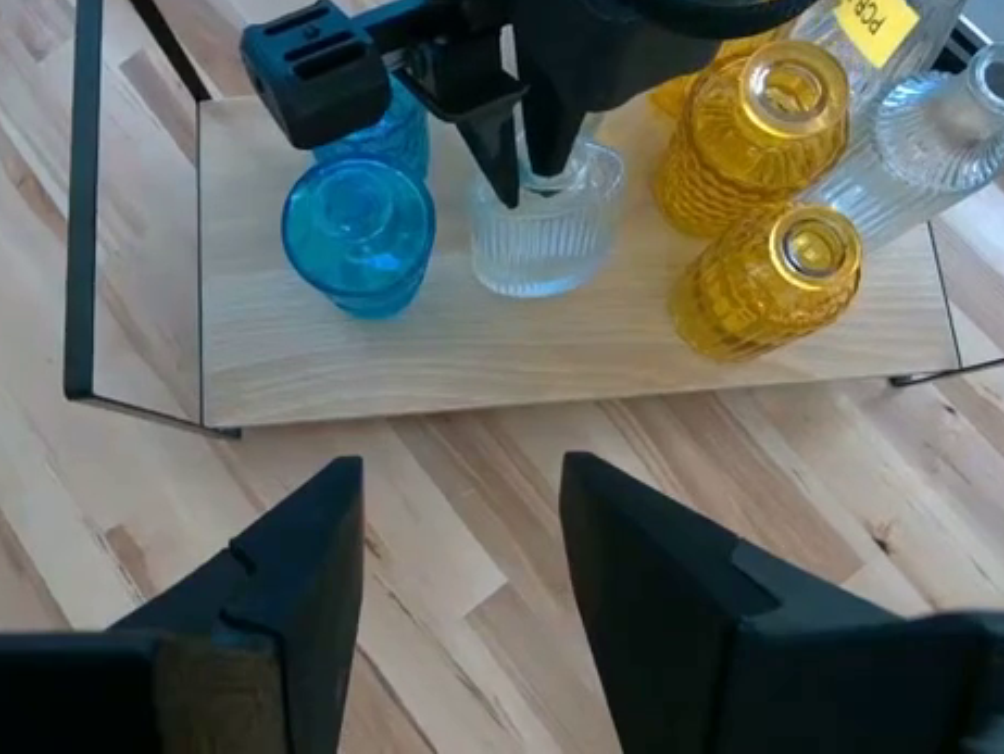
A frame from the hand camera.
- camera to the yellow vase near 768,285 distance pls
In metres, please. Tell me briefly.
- From the lens, the yellow vase near 768,285 is about 0.295 metres away.
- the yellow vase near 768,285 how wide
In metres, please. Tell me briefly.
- The width of the yellow vase near 768,285 is 0.055 metres.
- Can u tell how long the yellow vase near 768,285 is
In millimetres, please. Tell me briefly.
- The overall length of the yellow vase near 768,285 works out to 98 millimetres.
